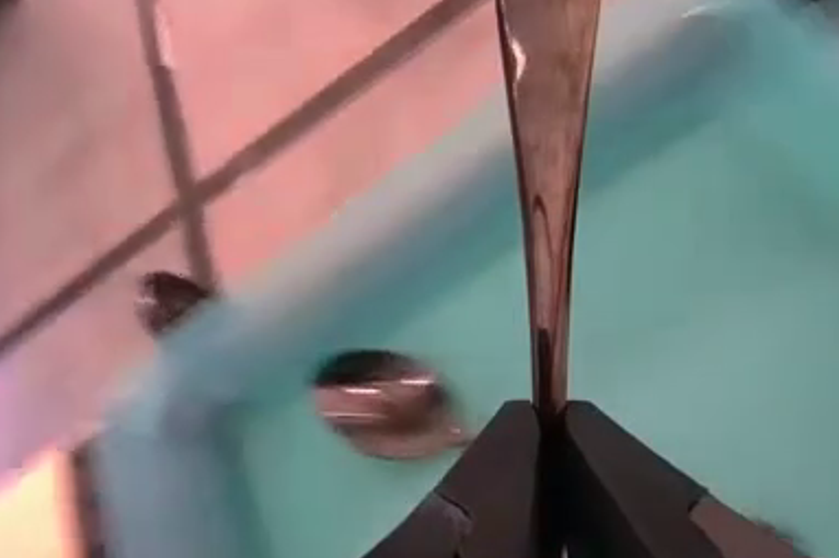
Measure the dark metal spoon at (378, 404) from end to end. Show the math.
Actual size ≈ 5.3 cm
Edges: (316, 404), (452, 404)
Size in pixels = 452 - 316 = 136 px
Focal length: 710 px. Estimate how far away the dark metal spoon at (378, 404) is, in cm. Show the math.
Distance = focal length · actual size / size in pixels = 710 · 5.3 / 136 = 27.7 cm
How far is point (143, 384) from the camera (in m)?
0.288
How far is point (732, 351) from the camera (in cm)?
23.2
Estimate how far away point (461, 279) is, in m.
0.289
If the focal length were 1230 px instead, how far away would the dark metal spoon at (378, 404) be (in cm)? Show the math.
Distance = focal length · actual size / size in pixels = 1230 · 5.3 / 136 = 47.9 cm
